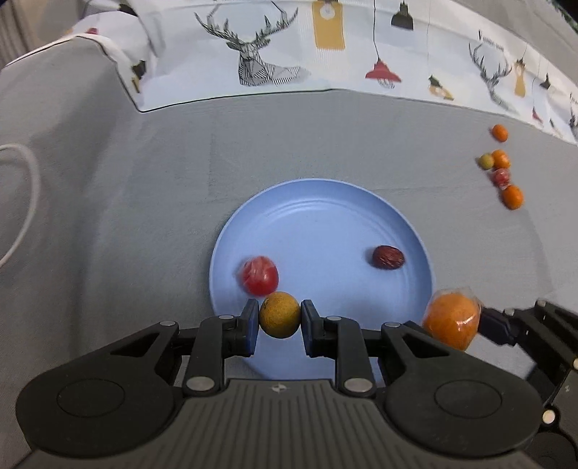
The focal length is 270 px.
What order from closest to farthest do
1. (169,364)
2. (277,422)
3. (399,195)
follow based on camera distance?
(277,422), (169,364), (399,195)

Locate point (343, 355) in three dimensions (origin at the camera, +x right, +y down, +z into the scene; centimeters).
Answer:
(1.9, 3.5, 7.5)

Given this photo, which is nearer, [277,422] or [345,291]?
[277,422]

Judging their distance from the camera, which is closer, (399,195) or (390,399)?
(390,399)

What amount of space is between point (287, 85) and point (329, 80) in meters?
0.080

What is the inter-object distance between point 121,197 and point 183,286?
0.144 metres

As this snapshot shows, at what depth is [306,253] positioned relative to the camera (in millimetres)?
247

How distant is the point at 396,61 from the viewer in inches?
16.79

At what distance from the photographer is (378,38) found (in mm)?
407

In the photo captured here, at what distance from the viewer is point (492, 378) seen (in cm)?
4.9

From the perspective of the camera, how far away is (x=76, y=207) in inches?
8.32

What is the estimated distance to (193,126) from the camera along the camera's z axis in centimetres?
34.0

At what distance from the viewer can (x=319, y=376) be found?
0.635ft

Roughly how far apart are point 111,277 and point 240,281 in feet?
0.440

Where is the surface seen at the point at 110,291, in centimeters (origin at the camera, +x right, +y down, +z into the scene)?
(-16.7, 5.0, 22.1)

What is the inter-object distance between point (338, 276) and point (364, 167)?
0.501 feet

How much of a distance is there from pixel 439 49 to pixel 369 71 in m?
0.217

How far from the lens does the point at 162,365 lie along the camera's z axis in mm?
70

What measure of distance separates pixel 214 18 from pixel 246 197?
374 millimetres

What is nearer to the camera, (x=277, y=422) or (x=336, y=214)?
(x=277, y=422)

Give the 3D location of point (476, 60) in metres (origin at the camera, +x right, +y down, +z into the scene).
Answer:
(0.491, -0.453, 0.421)

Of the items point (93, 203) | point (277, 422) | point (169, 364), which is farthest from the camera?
point (93, 203)

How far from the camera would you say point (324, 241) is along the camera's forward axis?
0.832 ft
